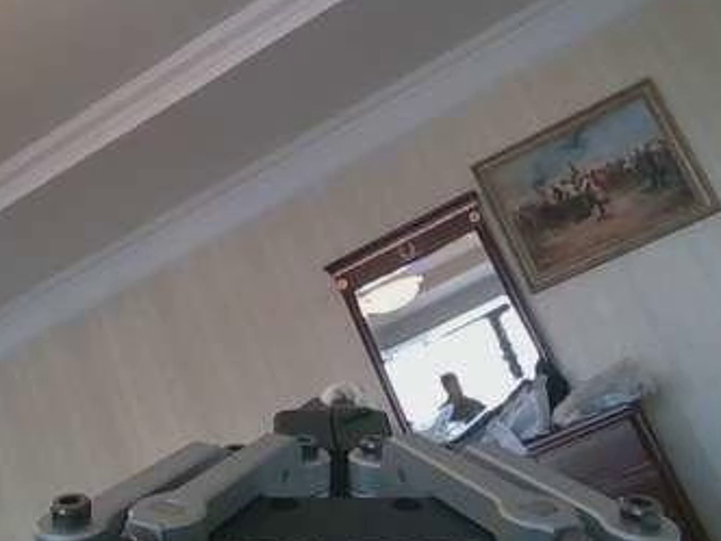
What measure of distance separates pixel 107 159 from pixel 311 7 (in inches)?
40.64

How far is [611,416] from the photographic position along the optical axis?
119.86 inches

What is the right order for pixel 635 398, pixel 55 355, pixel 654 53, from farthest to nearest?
1. pixel 55 355
2. pixel 654 53
3. pixel 635 398

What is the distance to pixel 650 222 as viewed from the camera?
3.531 m

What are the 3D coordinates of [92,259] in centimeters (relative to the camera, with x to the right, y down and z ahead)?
(-137.6, -5.5, 426.9)

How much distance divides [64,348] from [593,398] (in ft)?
8.783

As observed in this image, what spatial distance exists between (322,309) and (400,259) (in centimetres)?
44.1

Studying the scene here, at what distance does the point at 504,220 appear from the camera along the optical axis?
3.708 meters

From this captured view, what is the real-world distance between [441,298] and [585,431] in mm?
896

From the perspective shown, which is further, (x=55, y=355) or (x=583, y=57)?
(x=55, y=355)

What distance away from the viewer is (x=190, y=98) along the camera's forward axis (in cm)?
315.9

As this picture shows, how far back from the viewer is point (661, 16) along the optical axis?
11.763ft

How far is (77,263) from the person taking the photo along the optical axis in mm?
4221

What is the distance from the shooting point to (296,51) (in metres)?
3.172

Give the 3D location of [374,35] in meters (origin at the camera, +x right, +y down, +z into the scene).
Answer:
(0.053, -0.925, 3.332)

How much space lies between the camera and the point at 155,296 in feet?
13.819

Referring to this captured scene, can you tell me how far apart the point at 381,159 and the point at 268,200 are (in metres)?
0.583

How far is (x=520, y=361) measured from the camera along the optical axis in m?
3.612

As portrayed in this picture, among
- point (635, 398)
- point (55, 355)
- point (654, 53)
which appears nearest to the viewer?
point (635, 398)

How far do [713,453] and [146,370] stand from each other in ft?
8.342

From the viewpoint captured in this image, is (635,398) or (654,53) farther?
(654,53)

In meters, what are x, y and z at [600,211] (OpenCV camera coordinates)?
(0.979, -0.245, 3.593)
